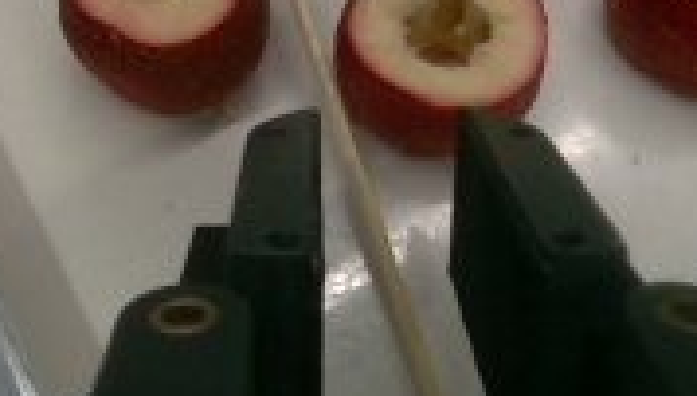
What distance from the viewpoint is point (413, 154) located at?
0.123 m

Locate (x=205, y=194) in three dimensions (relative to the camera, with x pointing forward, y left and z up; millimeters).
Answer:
(122, 21, 1)

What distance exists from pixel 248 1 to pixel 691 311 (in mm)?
71

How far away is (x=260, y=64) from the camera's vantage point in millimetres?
124

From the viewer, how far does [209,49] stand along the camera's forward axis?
0.112 m

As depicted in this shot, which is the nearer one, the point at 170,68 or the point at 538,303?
the point at 538,303

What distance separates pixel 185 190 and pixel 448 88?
40mm

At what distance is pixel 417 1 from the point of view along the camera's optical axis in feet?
0.386

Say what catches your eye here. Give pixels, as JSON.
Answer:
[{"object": "thin wooden skewer", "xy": [334, 123]}]

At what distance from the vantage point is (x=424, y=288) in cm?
12.0

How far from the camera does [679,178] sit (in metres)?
0.130

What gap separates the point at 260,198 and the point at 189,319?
0.057ft

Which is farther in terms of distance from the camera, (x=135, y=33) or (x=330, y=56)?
(x=330, y=56)

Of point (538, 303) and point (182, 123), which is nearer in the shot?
point (538, 303)

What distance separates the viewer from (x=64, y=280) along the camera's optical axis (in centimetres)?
11.6

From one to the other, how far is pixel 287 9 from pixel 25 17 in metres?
0.042

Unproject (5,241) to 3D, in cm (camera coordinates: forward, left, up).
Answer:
(11.2, 4.6, -0.6)

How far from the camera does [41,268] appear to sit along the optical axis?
0.374 ft
